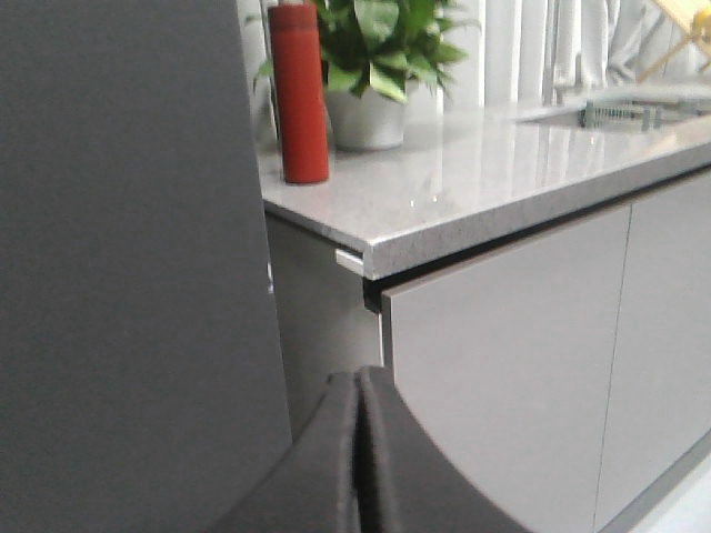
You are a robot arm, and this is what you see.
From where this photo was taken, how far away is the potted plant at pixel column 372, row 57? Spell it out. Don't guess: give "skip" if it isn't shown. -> eighty-eight centimetres
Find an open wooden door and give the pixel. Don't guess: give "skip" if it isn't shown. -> skip
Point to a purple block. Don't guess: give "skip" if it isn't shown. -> skip
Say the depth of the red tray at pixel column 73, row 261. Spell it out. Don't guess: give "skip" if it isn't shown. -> skip
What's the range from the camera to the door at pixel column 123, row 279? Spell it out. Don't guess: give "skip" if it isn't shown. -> thirty-six centimetres
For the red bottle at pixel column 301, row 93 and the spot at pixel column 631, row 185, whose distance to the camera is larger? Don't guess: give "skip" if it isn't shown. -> the spot at pixel column 631, row 185
